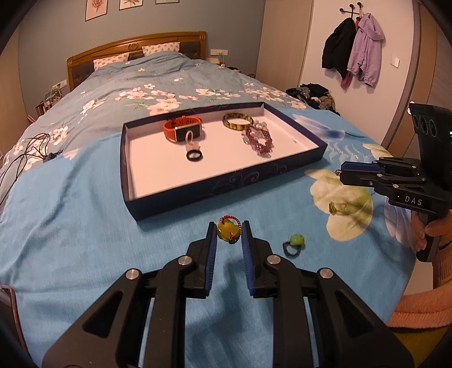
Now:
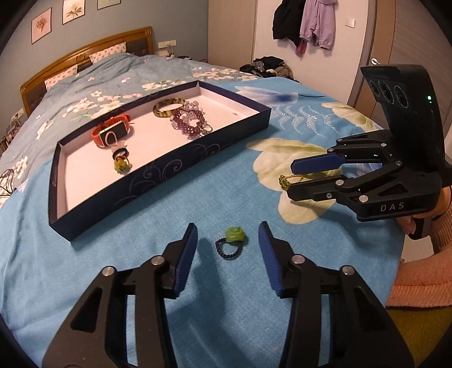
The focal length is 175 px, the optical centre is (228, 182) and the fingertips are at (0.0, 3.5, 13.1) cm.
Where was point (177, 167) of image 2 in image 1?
[254, 178]
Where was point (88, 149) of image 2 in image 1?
[156, 139]
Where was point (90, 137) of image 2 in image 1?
[160, 129]
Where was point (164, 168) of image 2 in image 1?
[245, 177]
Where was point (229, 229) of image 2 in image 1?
[294, 235]
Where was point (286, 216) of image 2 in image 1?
[331, 233]
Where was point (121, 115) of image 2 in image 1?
[194, 117]
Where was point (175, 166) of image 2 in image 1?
[252, 177]
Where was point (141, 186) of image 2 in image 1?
[222, 188]
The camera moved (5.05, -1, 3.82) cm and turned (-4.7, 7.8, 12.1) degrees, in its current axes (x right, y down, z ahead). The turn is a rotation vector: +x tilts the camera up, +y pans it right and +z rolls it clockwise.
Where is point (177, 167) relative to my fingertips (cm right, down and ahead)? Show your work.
In image 1: (254, 178)
Lens distortion: small
Without the rotation = (254, 178) rotated by (4.7, -7.8, -12.1) degrees = (227, 161)
Shift in x = 227 - 177 = 50 px
Pixels from centre = 227 - 228 = -1 px
Depth = (focal length × move right - pixels from centre × move ahead) / shift = (175 × 5.05 - (-1) × 3.82) / 50 = (883.75 - (-3.82)) / 50 = 887.57 / 50 = 17.8 cm
Right of the camera = (x - centre x) × depth / focal length = (177 - 228) × 17.8 / 175 = -5.2 cm
Down from the camera = (y - centre y) × depth / focal length = (167 - 182) × 17.8 / 175 = -1.5 cm
Offset = (right, down, depth) - fingertips = (-5.2, -1.5, 17.8) - (0.0, 3.5, 13.1) = (-5.2, -5.0, 4.7) cm
Between the fingers? no
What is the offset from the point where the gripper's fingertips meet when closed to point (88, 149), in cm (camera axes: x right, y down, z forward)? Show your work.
In image 1: (156, 139)
Lens distortion: too large to triangulate
Depth by eye ≈ 20.5 cm
Right of the camera ≈ -22.1 cm
Down from the camera ≈ -5.3 cm
Offset = (right, down, depth) - fingertips = (-22.1, -5.3, 20.5) - (0.0, 3.5, 13.1) = (-22.1, -8.8, 7.4) cm
Between the fingers? no
